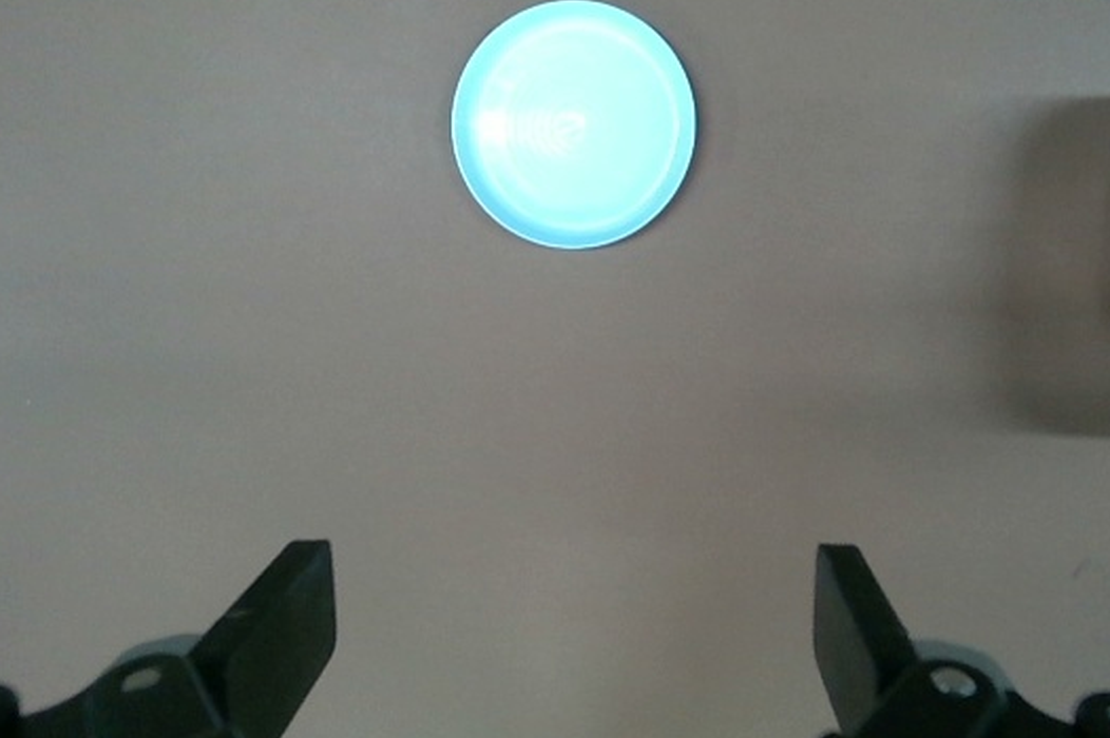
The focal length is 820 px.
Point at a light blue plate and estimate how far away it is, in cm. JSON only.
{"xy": [572, 102], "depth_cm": 62.5}
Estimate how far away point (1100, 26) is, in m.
0.60
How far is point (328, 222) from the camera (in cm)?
65.7
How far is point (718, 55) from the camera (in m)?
0.62
